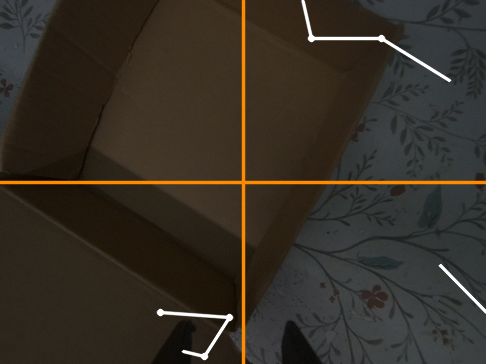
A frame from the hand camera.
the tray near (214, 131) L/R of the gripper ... left
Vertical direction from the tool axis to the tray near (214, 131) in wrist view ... up
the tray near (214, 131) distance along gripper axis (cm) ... 10.5
